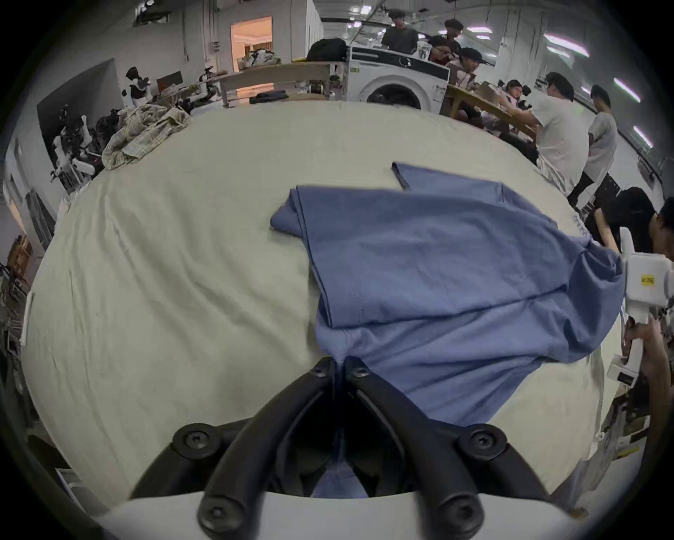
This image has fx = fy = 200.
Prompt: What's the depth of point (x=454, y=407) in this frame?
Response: Looks like 0.104 meters.

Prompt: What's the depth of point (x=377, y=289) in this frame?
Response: Looks like 0.134 meters.

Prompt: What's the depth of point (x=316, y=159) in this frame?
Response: Looks like 0.257 meters.

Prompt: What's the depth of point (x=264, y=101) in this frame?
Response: Looks like 1.165 meters.

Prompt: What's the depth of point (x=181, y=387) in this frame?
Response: Looks like 0.099 meters.

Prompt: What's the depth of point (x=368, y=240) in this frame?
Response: Looks like 0.162 meters.

